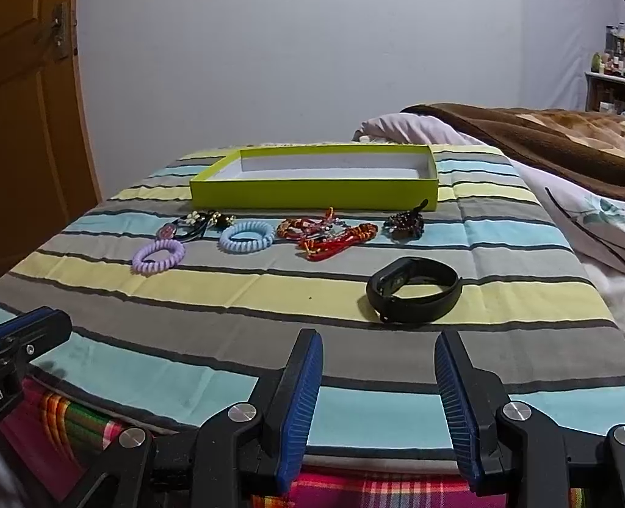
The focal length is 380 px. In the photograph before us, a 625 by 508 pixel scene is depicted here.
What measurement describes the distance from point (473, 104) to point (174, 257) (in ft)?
5.94

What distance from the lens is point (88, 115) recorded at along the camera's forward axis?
1.26 meters

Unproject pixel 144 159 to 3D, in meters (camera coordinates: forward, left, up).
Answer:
(1.408, 0.703, 0.378)

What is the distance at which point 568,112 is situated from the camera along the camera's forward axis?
947mm

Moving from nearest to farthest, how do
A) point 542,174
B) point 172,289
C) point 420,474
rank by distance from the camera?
1. point 420,474
2. point 172,289
3. point 542,174

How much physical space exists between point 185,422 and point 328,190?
27.3 centimetres

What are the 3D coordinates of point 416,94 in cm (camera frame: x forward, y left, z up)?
(157.7, -46.1, 74.1)

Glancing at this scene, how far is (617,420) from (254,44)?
155.1 centimetres

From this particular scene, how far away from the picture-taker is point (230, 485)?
0.194 ft

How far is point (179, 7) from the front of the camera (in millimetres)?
1167

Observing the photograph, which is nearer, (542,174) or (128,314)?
(128,314)

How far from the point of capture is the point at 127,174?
141.4 cm

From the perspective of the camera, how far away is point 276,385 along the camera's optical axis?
0.299 ft

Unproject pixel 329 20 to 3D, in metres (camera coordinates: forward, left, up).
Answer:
(1.334, -0.034, 0.957)

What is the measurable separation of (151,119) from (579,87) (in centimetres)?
245.3

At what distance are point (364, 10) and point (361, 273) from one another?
149.1 cm

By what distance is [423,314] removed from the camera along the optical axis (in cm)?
22.3

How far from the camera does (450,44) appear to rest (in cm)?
149.5

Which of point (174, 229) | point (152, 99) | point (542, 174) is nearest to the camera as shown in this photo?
point (174, 229)

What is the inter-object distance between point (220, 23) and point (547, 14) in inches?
69.98

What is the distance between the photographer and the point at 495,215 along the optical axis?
0.34 m

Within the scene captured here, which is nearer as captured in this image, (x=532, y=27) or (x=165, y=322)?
(x=165, y=322)
